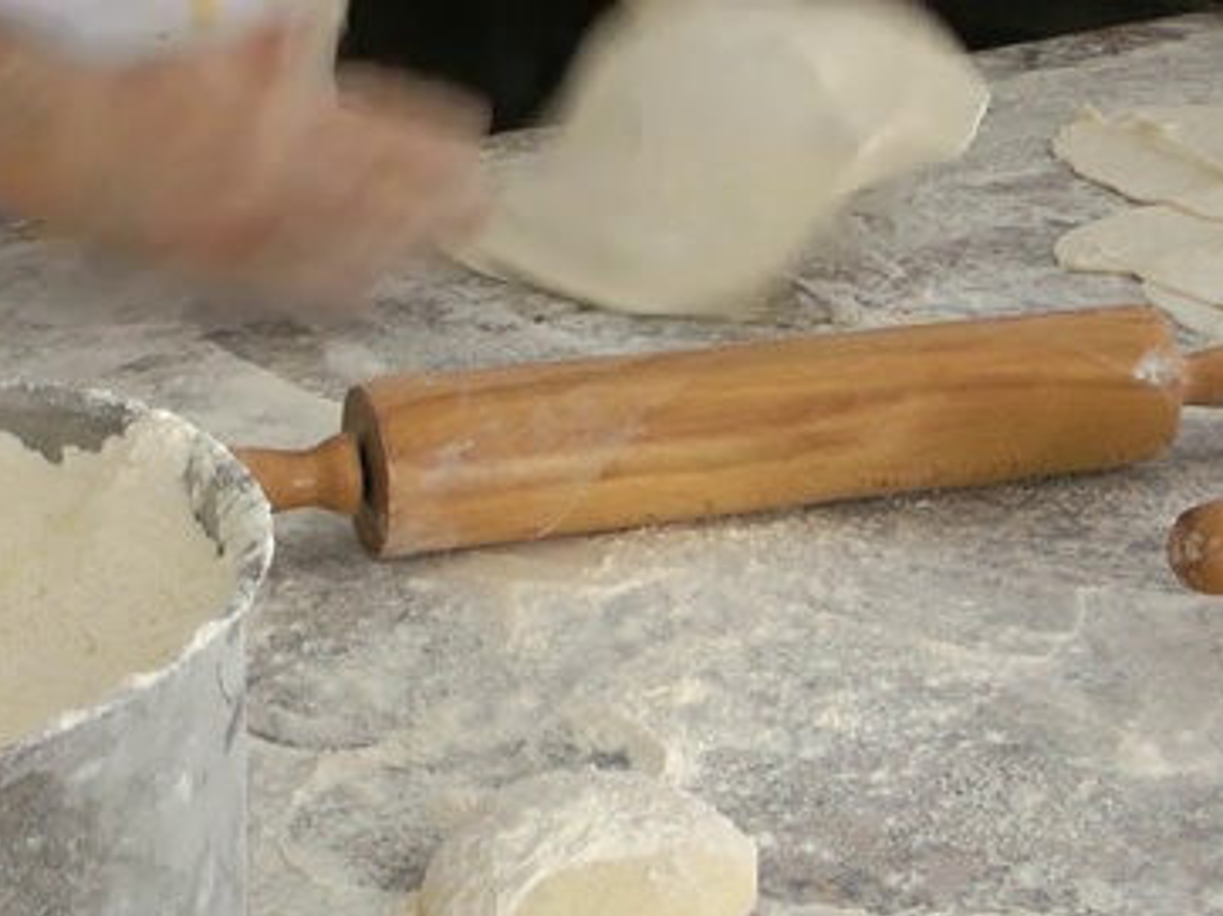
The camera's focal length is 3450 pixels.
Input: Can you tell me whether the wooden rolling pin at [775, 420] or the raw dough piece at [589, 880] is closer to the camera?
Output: raw dough piece
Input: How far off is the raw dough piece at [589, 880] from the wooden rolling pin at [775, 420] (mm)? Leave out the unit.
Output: 298
